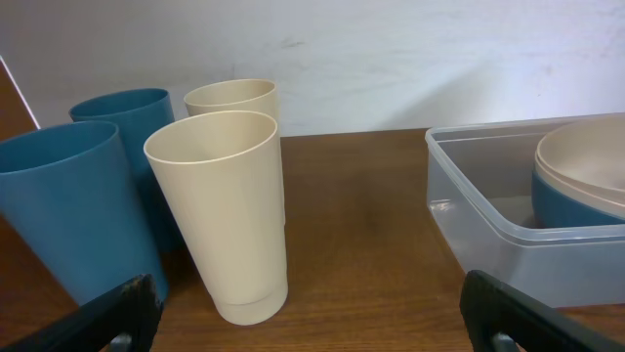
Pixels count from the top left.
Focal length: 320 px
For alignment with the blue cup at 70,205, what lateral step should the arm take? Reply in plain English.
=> Roughly 16.2 cm to the left for the blue cup at 70,205.
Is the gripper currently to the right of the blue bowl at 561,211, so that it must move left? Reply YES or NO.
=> NO
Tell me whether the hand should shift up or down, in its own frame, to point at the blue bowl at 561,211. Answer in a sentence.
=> To aim directly at the blue bowl at 561,211, the end effector must shift, in its own frame, down.
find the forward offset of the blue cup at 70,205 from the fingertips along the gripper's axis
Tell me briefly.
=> Roughly 10.9 cm.
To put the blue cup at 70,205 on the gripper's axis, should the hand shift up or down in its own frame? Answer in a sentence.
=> For pointing at the blue cup at 70,205, the required vertical shift in the tool frame is down.
